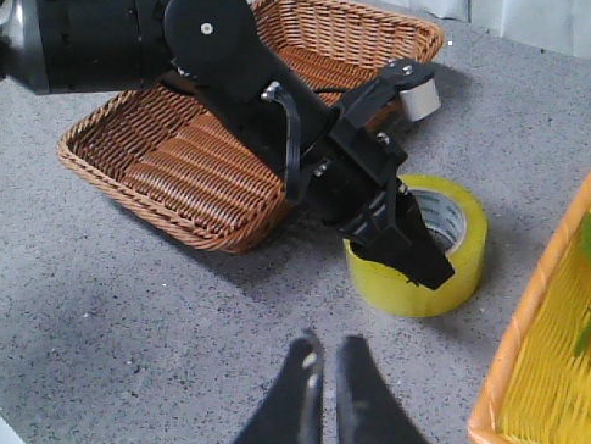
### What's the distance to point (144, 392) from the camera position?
45.6 centimeters

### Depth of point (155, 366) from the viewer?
47.0 centimeters

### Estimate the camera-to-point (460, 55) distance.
66.8 centimeters

